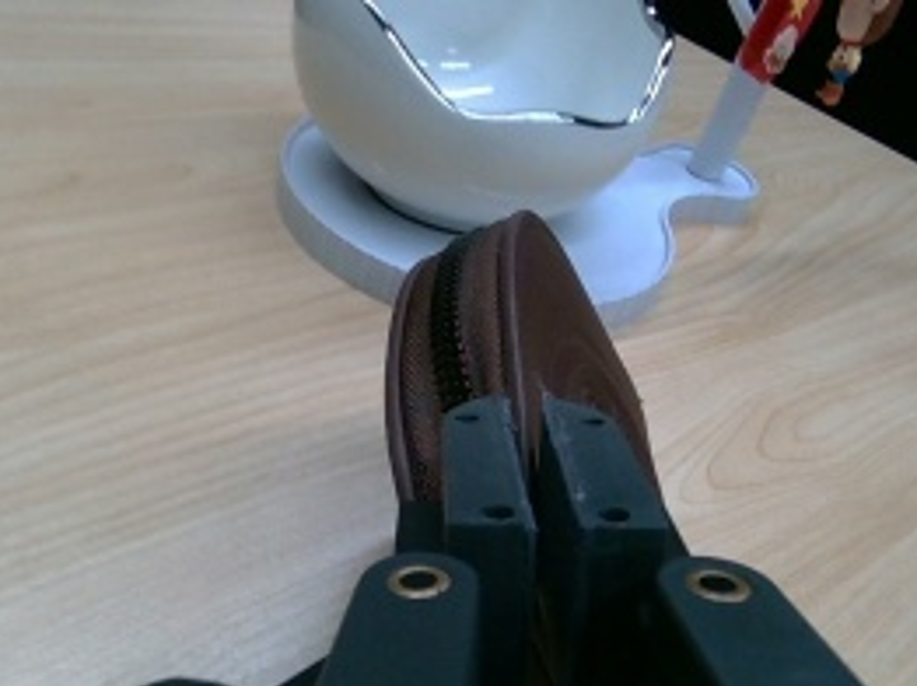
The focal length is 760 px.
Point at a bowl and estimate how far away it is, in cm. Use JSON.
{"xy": [488, 131], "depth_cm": 23.2}
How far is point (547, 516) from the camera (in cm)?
9.2
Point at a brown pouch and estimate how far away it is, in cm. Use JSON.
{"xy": [495, 323], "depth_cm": 12.9}
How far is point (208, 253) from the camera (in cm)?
26.6
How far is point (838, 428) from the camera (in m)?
0.278
